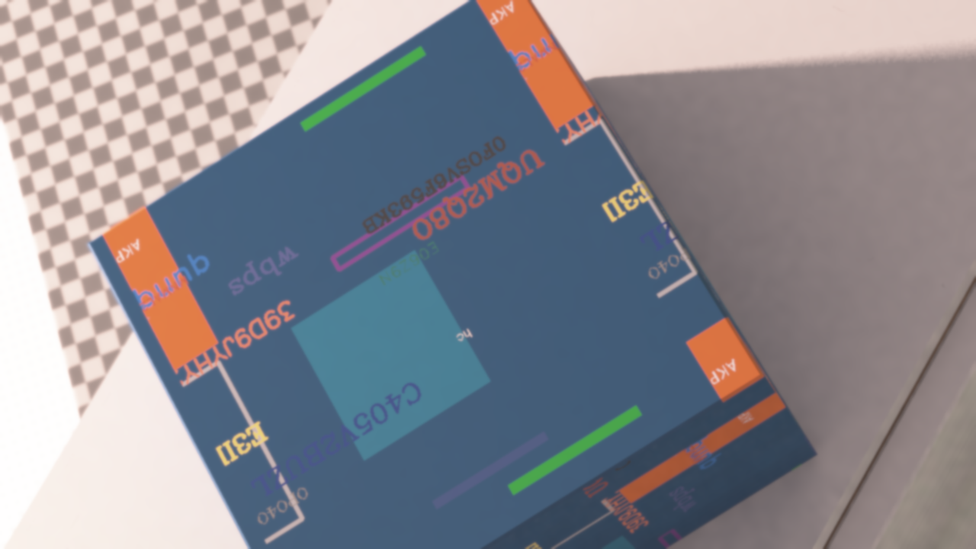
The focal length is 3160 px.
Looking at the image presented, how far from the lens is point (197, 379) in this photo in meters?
0.827

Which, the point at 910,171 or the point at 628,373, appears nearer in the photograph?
the point at 628,373

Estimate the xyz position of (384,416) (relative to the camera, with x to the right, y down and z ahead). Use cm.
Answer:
(-2.6, 3.6, 80.9)

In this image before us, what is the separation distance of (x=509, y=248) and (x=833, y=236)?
109mm

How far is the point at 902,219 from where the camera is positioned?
0.871m

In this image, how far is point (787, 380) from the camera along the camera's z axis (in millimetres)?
866

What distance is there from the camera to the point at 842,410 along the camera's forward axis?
2.818 ft

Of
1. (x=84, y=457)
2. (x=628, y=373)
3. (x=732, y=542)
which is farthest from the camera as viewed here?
(x=84, y=457)

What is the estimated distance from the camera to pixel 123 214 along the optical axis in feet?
4.971

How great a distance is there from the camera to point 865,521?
859mm

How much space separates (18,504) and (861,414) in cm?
142.8

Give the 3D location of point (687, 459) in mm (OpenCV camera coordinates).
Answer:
(51, 47, 809)

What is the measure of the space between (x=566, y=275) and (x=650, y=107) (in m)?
0.109

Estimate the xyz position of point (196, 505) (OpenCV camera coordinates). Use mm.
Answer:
(-83, 66, 902)

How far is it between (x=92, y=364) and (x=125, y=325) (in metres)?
0.024

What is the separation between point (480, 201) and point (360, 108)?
44 millimetres

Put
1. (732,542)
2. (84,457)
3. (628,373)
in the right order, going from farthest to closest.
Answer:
(84,457) > (732,542) > (628,373)

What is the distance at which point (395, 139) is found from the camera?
2.731ft

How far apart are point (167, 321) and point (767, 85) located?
0.186m

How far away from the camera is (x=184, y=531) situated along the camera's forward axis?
0.900m

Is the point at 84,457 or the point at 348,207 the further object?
the point at 84,457

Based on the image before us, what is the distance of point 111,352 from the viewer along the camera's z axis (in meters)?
1.494
